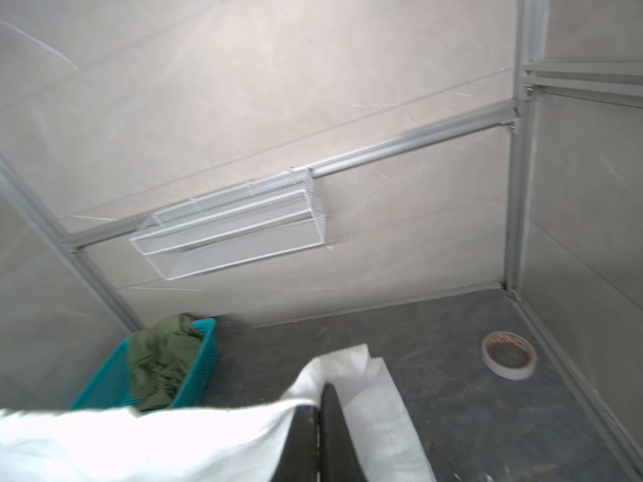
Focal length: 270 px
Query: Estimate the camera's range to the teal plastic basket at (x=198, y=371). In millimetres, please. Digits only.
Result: 698
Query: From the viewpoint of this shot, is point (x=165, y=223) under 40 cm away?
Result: Nope.
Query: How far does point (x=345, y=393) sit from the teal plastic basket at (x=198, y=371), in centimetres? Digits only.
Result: 71.9
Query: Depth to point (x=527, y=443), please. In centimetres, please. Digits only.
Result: 45.3
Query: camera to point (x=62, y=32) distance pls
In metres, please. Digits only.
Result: 0.526
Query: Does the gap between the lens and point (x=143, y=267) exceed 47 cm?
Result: Yep.
